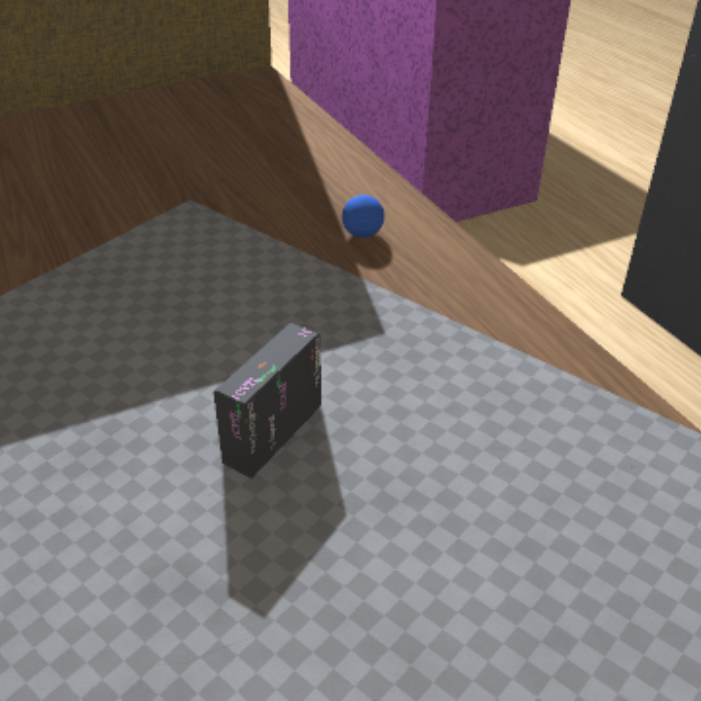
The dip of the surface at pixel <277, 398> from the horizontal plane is 90°.
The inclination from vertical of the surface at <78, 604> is 90°.
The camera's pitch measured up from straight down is 51°.
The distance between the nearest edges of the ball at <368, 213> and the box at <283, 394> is 15.3 cm.
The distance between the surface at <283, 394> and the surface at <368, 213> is 19.4 cm.
